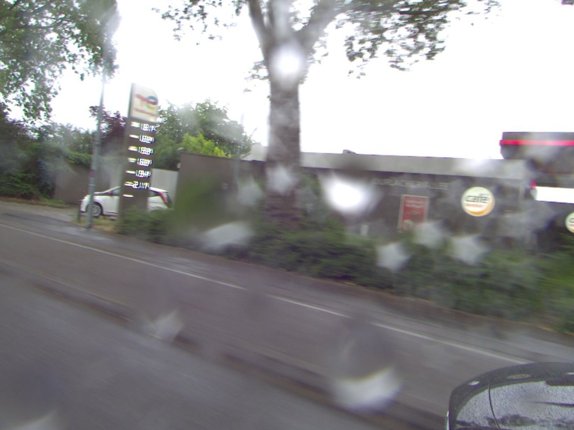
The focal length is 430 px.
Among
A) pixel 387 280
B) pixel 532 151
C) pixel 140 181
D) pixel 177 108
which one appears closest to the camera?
pixel 387 280

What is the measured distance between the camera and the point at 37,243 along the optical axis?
29.1 feet

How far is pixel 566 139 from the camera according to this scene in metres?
17.5

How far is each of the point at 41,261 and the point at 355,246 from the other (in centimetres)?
562

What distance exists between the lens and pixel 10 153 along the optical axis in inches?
771

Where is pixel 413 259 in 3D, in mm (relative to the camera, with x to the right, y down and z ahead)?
(2311, 784, 7904)

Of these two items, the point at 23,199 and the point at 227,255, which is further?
the point at 23,199

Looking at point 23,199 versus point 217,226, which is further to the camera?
point 23,199

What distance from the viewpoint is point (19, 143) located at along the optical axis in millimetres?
20813

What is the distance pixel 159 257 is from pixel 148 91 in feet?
21.3

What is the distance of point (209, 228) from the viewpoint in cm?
1050

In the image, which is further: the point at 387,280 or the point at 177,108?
the point at 177,108

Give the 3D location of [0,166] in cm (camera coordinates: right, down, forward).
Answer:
(-1320, -213, 1996)

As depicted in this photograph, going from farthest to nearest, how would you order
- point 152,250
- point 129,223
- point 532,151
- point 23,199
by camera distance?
point 23,199, point 532,151, point 129,223, point 152,250

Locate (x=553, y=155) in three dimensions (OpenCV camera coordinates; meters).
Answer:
(11.70, -2.49, 18.95)

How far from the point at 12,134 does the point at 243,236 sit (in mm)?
15309

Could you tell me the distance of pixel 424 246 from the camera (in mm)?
8105

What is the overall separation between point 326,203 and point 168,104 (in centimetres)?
3377

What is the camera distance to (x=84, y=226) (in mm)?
13295

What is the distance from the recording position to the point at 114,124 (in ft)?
87.0

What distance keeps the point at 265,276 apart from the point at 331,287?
4.15ft

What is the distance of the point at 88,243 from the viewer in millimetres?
9681

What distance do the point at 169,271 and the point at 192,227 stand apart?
3250 mm
